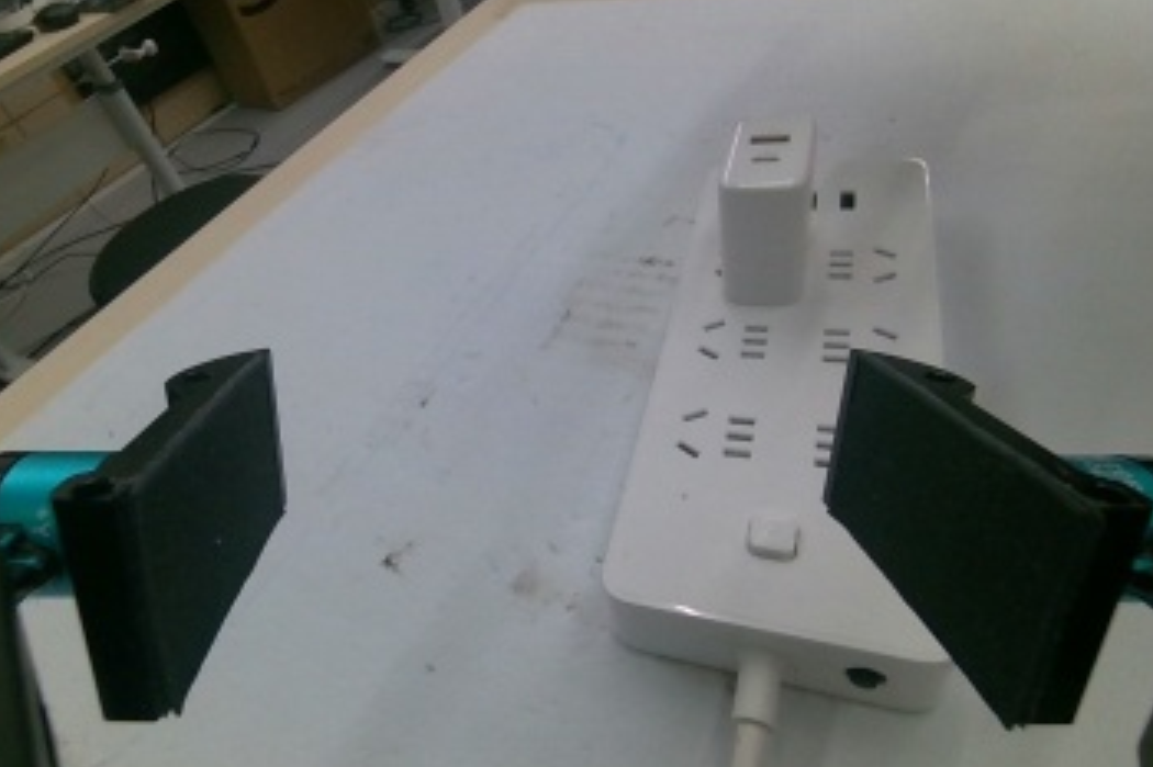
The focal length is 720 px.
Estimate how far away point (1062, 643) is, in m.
0.066
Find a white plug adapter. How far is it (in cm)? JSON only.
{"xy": [765, 182], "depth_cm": 22.4}
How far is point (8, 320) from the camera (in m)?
1.897
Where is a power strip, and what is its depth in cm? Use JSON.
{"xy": [739, 577], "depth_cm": 18.7}
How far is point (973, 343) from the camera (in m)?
0.256
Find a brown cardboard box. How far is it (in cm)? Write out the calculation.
Pixel: (284, 34)
Endpoints: (209, 47), (373, 47)
Size in pixels = 373 - 209 = 164 px
Real size: about 58.9 cm
Depth = focal length * real size / size in pixels = 720 * 58.9 / 164 = 258.6 cm
